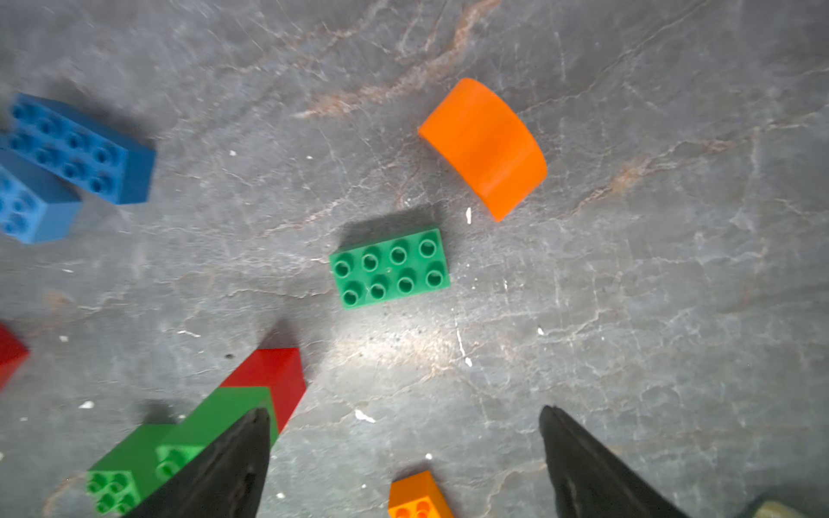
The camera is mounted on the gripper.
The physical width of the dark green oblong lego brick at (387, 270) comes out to 3.2 cm.
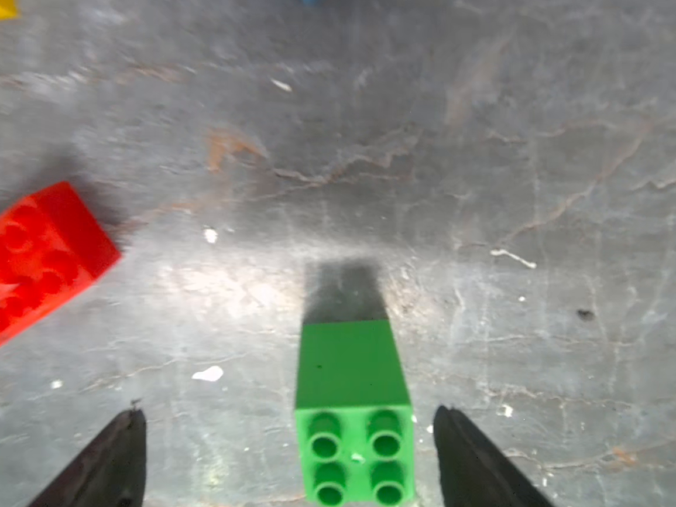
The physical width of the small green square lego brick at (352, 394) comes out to 3.1 cm.
